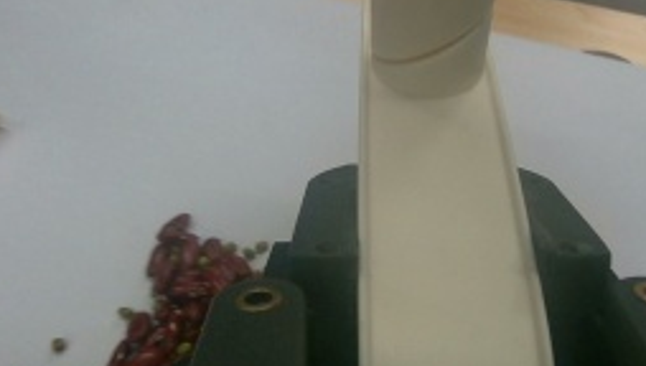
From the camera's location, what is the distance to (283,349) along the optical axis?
2.50 inches

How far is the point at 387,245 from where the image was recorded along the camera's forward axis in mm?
79

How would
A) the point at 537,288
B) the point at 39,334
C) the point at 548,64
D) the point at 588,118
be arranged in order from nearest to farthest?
the point at 537,288 < the point at 39,334 < the point at 588,118 < the point at 548,64

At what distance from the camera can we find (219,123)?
288 mm

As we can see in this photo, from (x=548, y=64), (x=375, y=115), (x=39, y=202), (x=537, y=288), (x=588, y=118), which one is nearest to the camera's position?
(x=537, y=288)

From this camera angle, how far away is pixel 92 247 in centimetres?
23.5

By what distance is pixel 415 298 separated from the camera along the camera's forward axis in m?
0.07

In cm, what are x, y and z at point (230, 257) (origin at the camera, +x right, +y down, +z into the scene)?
(-3.6, 3.0, 22.3)

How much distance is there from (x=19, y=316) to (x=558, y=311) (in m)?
0.20

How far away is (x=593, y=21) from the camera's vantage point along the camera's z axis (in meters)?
0.38

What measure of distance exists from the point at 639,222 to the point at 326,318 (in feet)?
0.66

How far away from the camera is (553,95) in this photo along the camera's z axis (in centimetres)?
29.2

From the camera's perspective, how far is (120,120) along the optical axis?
0.961ft

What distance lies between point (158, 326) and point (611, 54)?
0.32 meters

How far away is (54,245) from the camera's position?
23.7cm

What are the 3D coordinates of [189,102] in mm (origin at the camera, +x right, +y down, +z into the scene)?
(-68, -41, 301)

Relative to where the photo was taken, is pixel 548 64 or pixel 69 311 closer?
pixel 69 311

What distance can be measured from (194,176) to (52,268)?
69 mm

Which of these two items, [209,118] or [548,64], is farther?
[548,64]

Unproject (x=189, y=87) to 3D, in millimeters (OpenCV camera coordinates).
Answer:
(-70, -51, 310)

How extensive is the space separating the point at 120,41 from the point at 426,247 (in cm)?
31.2

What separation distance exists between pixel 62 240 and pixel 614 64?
0.30 metres

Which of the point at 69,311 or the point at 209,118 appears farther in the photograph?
the point at 209,118
